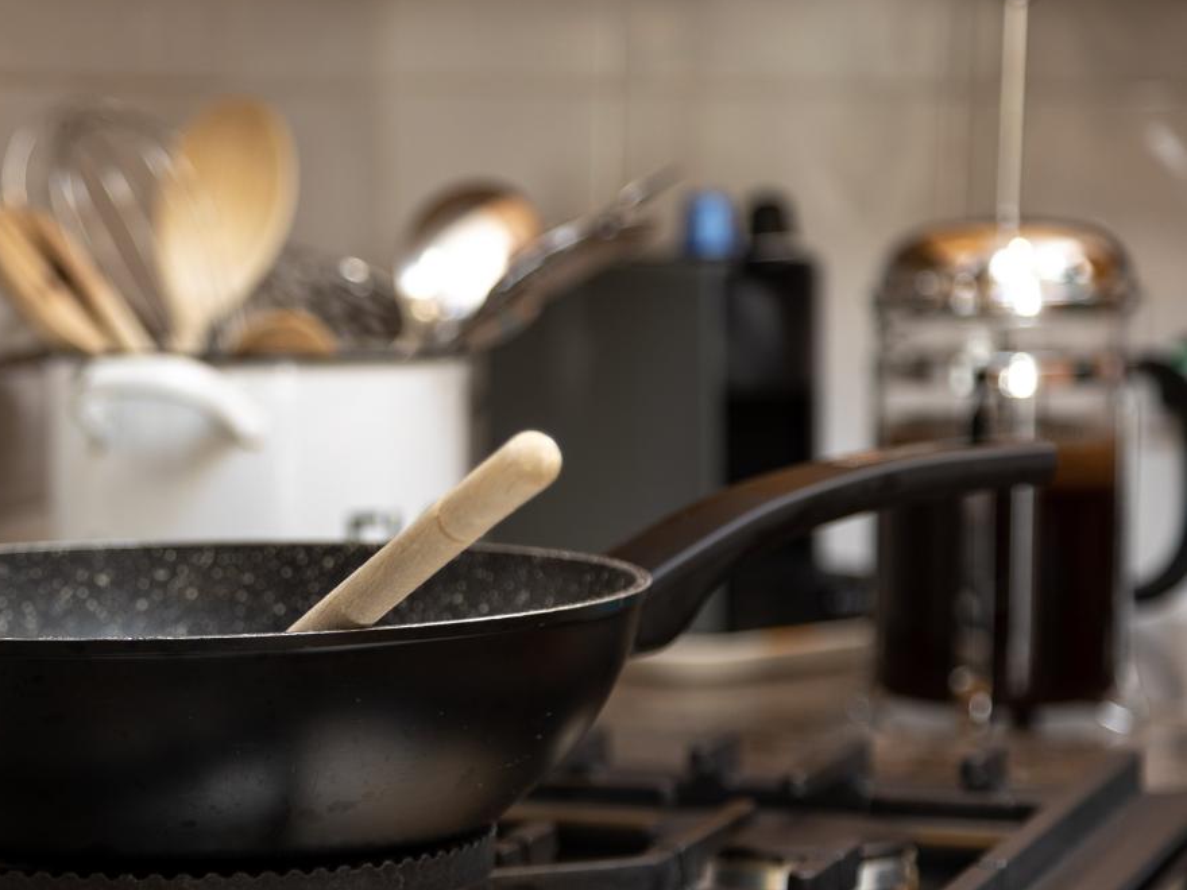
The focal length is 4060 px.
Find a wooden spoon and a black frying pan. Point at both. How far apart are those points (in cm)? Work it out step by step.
Wooden spoon: at (439, 534), depth ≈ 115.2 cm
Black frying pan: at (219, 676), depth ≈ 110.5 cm
Offset in the image plane ≈ 7.4 cm
Depth offset = 115.2 - 110.5 = 4.7 cm
Straight-line distance = sqrt(offset in the image plane^2 + depth offset^2) = sqrt(7.4^2 + 4.7^2) = 8.8 cm
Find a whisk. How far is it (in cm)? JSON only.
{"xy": [101, 190], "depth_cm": 187.7}
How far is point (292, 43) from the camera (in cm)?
212.9
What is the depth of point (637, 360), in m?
2.006
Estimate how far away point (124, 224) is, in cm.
189.6
